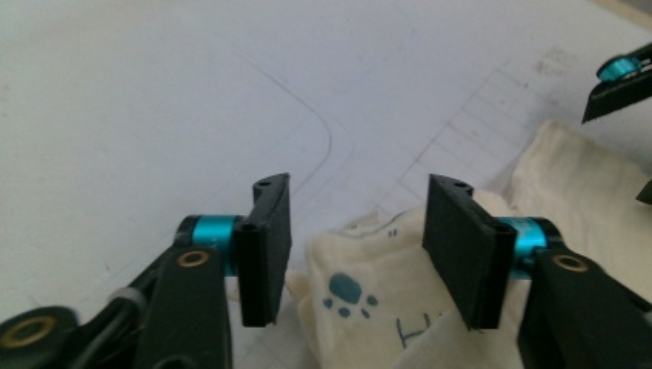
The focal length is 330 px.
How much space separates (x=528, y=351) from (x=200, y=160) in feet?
0.48

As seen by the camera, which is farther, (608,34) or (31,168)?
(608,34)

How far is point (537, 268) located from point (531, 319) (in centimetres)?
1.0

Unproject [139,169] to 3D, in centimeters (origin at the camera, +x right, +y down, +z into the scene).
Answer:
(-8.6, -0.7, 15.3)

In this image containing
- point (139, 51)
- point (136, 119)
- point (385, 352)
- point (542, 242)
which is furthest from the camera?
point (139, 51)

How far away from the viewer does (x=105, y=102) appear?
0.554ft

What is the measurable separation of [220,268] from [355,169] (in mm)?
116

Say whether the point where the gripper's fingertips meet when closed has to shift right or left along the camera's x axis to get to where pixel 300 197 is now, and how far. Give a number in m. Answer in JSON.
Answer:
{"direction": "left", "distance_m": 0.022}

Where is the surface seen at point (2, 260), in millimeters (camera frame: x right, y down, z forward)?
(-121, 28, 124)

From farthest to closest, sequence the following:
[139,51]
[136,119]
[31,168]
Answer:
[139,51]
[136,119]
[31,168]

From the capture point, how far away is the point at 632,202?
0.20 metres

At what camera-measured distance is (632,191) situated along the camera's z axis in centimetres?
20.0

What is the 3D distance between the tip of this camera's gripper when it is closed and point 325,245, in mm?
27

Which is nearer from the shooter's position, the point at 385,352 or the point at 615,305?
the point at 615,305

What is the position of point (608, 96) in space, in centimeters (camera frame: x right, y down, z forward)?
(15.1, -4.7, 17.7)

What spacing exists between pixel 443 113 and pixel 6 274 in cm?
22.3

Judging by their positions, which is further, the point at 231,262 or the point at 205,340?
the point at 231,262

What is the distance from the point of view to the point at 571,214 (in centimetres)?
18.2

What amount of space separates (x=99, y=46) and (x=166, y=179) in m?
0.10

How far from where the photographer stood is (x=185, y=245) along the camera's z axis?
0.08 m

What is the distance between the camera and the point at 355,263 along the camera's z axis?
0.12m

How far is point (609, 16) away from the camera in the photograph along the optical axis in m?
0.32

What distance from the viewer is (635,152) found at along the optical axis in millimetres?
220

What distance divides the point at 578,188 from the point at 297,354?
183mm

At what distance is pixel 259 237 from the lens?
7.3 cm

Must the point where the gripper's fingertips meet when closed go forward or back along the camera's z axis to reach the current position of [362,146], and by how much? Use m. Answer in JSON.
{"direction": "forward", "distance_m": 0.069}

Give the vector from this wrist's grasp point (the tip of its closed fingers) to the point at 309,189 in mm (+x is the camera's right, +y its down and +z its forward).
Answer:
(-18, -5, 49)
